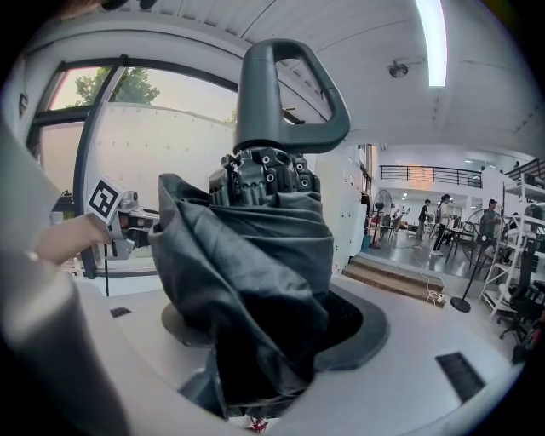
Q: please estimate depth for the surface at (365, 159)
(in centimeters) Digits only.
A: 361.0
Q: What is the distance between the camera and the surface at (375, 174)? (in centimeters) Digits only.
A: 342.6
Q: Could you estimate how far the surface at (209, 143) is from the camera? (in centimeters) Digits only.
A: 117.5
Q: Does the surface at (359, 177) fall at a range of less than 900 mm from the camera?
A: No
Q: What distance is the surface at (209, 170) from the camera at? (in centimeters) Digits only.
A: 122.8
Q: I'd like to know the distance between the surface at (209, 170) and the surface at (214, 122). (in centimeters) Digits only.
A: 55.6
